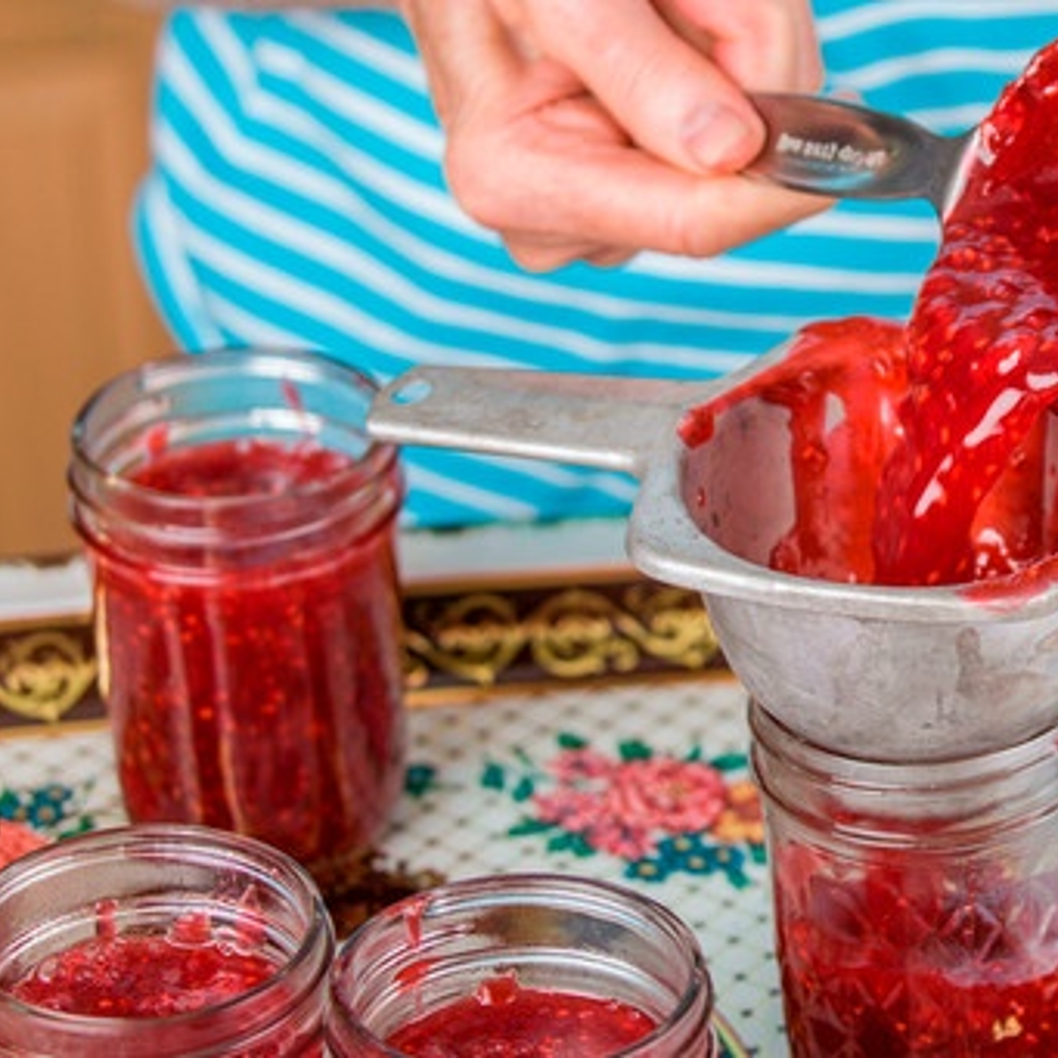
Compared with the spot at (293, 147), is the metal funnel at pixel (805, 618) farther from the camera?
No.
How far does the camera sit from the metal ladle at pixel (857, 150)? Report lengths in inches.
Around 42 inches.
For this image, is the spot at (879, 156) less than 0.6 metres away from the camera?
No.
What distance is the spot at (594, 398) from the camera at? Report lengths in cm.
Close to 101 centimetres.
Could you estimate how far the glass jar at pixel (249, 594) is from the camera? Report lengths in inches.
About 42 inches from the camera.
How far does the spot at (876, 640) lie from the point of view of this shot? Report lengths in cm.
Its depth is about 94 centimetres.
